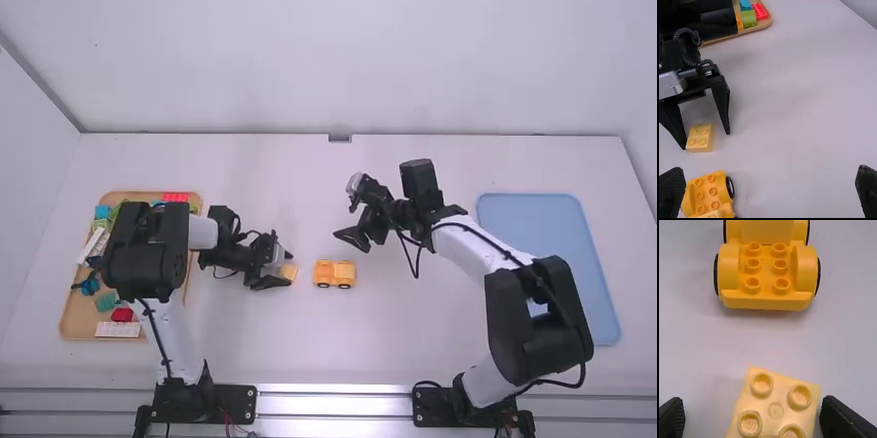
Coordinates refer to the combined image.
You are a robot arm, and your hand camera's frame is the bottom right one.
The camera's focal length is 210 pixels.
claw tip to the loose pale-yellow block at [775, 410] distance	1.4 cm
